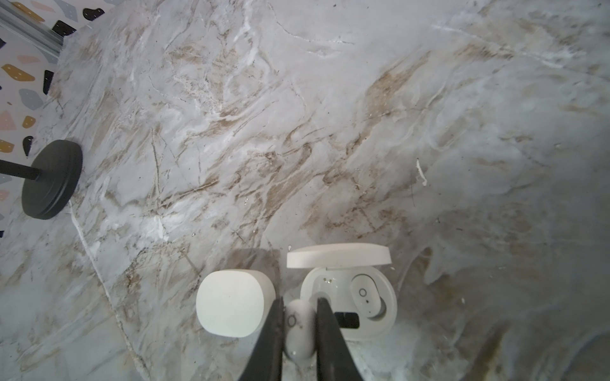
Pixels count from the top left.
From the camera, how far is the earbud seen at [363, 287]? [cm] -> 12.9 cm, roughly.
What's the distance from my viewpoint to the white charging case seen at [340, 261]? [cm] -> 10.7 cm, roughly.
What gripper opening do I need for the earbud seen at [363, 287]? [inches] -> Close to 0.6 in.
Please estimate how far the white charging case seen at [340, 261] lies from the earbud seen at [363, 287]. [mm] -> Estimated: 37 mm.
